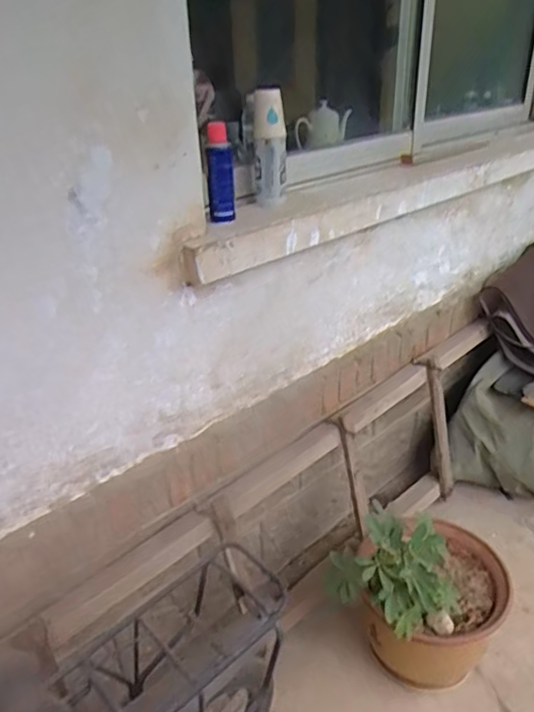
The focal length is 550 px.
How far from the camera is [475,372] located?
1.83 metres

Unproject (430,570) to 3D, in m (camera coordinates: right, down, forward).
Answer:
(0.321, 0.422, 1.088)

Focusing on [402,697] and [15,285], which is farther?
[402,697]

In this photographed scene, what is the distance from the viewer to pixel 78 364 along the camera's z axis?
37.81 inches

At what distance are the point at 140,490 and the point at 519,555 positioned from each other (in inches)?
43.40

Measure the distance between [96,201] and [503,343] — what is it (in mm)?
1350

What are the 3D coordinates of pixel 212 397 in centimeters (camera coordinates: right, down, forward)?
(-11.7, 9.1, 119.8)

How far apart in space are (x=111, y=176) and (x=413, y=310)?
1.02m

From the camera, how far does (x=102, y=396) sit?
1.01m

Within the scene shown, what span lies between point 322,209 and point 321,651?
3.359ft

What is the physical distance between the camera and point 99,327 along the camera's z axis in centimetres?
95.6

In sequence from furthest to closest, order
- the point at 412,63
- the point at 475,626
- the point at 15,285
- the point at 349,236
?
the point at 412,63 → the point at 349,236 → the point at 475,626 → the point at 15,285

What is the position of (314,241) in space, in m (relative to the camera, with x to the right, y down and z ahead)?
(0.103, -0.251, 1.211)

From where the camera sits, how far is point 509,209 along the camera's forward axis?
1851 mm

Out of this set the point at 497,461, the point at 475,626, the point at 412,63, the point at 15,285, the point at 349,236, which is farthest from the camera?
the point at 497,461

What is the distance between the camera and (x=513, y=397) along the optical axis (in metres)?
1.70

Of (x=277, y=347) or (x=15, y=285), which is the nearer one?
(x=15, y=285)

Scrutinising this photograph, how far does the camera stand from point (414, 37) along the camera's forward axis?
146.7 centimetres

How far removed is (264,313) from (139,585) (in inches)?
23.95

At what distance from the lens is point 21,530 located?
964mm

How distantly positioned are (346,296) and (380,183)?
0.928 ft

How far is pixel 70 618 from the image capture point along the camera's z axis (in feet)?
3.22

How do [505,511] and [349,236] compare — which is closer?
[349,236]
